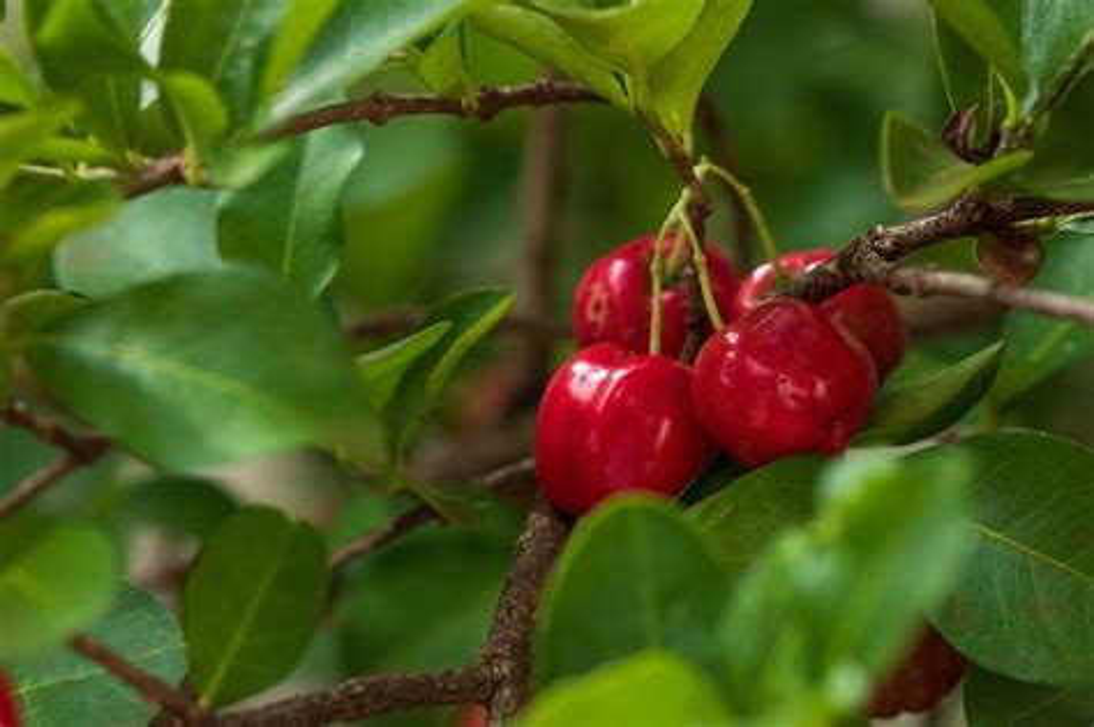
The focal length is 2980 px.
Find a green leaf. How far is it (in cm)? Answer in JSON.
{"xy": [204, 370], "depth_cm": 27.6}
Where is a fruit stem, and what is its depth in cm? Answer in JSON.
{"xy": [748, 208], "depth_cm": 36.1}
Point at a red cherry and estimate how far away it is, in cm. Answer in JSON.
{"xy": [783, 384], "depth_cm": 33.1}
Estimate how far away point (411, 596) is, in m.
0.473
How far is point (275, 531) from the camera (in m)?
0.301
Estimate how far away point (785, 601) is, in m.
0.253
